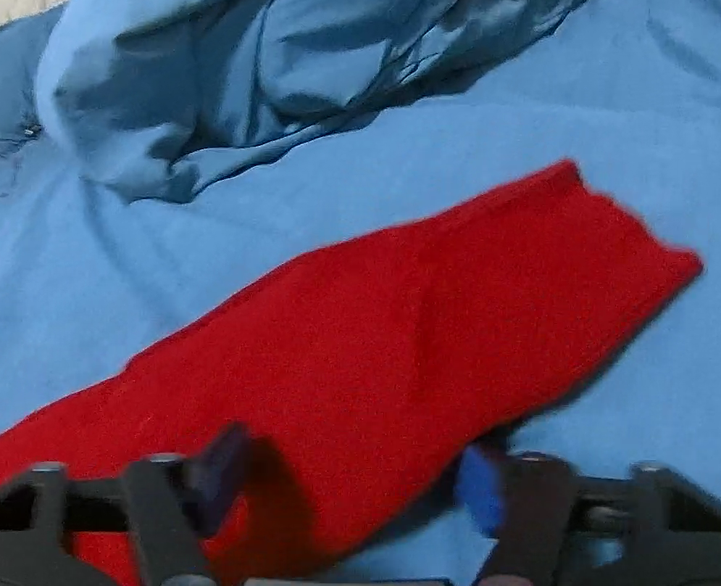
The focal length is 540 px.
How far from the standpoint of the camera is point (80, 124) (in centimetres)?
26.5

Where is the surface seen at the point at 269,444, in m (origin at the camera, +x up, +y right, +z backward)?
(-0.037, -0.022, -0.126)

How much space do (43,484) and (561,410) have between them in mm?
118

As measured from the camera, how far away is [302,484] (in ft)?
0.383

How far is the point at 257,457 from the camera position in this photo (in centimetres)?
12.4

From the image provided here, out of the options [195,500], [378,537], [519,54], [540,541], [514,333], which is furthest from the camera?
[519,54]

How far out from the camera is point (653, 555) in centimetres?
5.8

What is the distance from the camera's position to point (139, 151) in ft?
0.877

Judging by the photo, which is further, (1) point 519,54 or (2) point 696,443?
(1) point 519,54

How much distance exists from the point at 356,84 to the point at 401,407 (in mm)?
205

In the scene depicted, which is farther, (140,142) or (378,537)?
(140,142)

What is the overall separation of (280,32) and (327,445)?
0.227 m

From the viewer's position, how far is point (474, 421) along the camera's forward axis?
0.386 feet

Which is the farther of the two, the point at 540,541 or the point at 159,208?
the point at 159,208

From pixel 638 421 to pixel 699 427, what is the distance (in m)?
0.017

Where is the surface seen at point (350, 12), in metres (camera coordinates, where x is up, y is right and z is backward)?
(0.152, -0.005, -0.262)

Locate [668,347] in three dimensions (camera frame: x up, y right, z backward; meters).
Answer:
(-0.014, 0.087, -0.132)

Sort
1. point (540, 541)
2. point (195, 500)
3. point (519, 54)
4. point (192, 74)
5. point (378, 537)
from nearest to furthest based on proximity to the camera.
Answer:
1. point (540, 541)
2. point (195, 500)
3. point (378, 537)
4. point (192, 74)
5. point (519, 54)

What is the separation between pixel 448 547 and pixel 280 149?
0.230 metres

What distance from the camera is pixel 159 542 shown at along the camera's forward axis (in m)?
0.066

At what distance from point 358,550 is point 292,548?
0.049 ft

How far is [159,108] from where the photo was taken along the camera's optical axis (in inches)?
10.54

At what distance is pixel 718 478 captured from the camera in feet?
0.339
